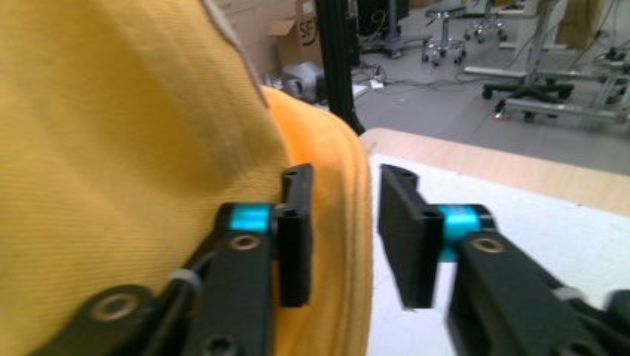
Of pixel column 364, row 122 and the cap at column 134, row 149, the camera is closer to the cap at column 134, row 149.
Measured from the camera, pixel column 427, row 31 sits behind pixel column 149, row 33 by 3.42 m.
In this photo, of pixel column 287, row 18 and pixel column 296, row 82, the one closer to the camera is pixel column 296, row 82.
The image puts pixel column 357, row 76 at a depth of 2.83 m.
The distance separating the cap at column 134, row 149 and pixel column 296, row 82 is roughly 2.26 m.
